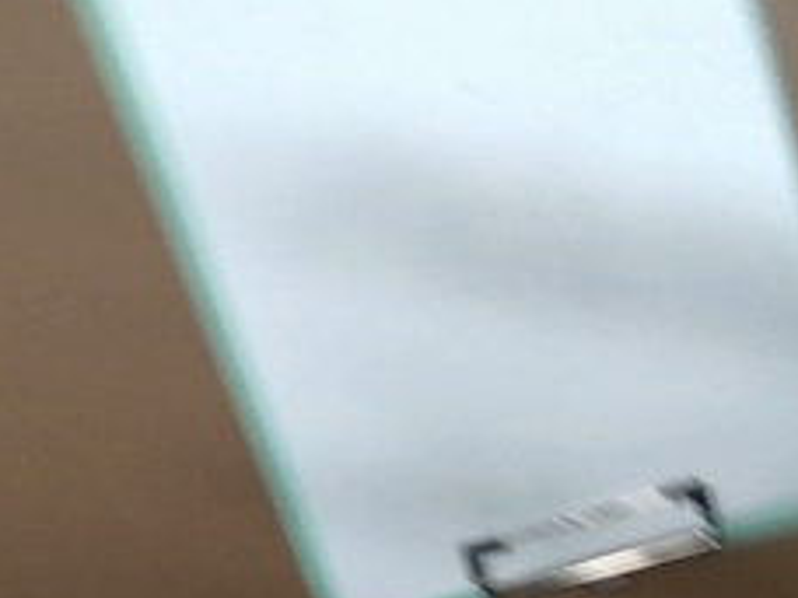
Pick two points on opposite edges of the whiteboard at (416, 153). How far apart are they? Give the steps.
Real size ~ 22.5 cm
Edges: (166, 225), (769, 53)
Size in pixels = sqrt((769 - 166)**2 + (225 - 53)**2) = 627 px
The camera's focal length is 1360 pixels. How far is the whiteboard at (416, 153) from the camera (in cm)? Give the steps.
Distance from the camera = focal length * real size / size in pixels = 1360 * 22.5 / 627 = 48.8 cm
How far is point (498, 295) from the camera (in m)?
0.496
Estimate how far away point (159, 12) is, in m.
0.487
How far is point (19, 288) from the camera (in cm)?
52.9
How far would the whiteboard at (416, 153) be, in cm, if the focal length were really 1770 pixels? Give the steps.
Distance from the camera = focal length * real size / size in pixels = 1770 * 22.5 / 627 = 63.5 cm
